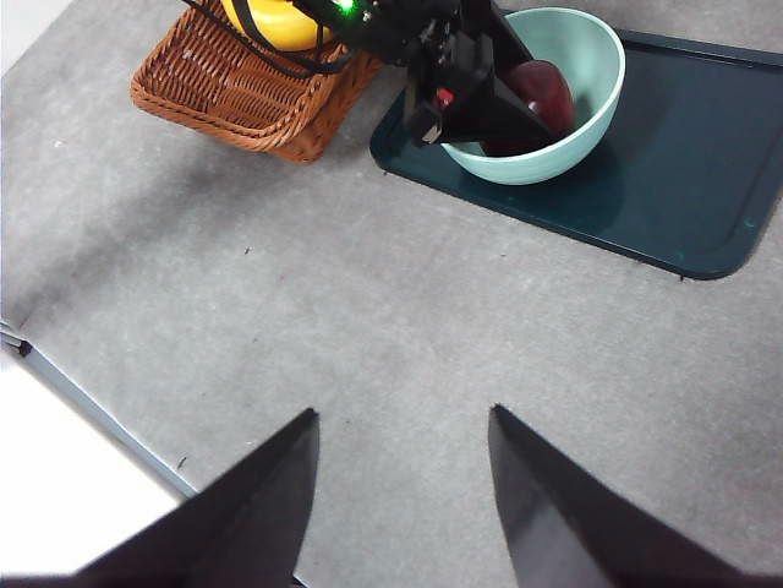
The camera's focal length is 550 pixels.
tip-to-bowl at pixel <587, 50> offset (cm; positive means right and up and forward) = [11.5, 8.7, 27.1]
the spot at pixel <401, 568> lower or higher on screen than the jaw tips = lower
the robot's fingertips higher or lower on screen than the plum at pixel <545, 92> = lower
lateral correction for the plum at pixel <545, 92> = right
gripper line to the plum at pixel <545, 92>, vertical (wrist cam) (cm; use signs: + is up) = 6.4
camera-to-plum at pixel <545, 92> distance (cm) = 32.1
